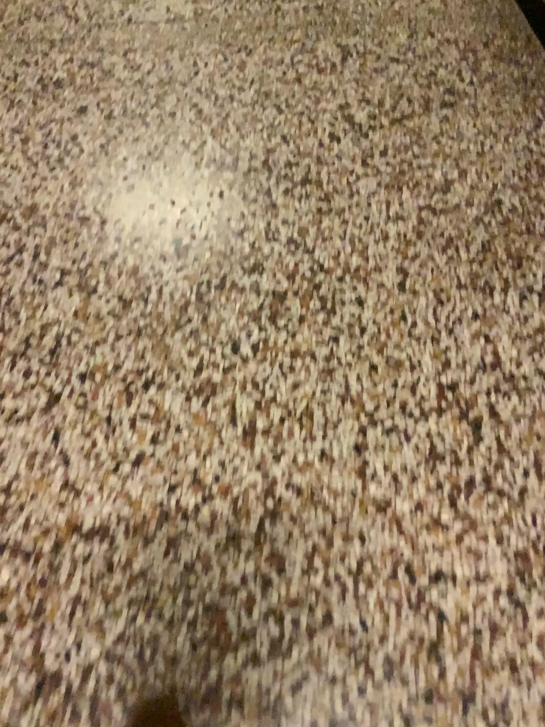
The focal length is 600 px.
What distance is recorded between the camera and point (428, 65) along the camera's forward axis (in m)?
1.83

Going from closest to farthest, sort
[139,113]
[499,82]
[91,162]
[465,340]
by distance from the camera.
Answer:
[465,340]
[91,162]
[139,113]
[499,82]

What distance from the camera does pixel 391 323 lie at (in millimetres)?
1335

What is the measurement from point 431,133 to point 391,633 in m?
1.29

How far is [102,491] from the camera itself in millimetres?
1119

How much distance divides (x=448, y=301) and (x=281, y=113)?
29.0 inches

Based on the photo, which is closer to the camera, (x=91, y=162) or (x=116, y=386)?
(x=116, y=386)

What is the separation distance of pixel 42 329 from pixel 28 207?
0.37 metres

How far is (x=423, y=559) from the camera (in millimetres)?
1081

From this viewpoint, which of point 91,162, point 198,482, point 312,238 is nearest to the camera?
point 198,482

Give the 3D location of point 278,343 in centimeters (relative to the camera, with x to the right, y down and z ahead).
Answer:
(1, -3, 130)

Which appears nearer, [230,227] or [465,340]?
[465,340]

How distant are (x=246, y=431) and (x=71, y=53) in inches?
51.6

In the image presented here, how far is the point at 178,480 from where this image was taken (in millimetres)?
1138

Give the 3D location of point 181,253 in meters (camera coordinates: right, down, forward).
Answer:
(-0.21, -0.24, 1.41)

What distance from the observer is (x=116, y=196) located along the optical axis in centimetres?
150

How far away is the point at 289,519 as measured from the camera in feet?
3.64

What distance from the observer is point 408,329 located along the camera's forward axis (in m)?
1.33

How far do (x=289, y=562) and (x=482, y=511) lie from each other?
1.24ft

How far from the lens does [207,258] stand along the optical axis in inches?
55.4

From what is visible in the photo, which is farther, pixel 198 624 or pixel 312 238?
pixel 312 238

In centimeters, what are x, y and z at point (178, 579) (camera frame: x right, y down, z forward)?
(-16, 39, 105)

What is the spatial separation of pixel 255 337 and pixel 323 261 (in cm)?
27
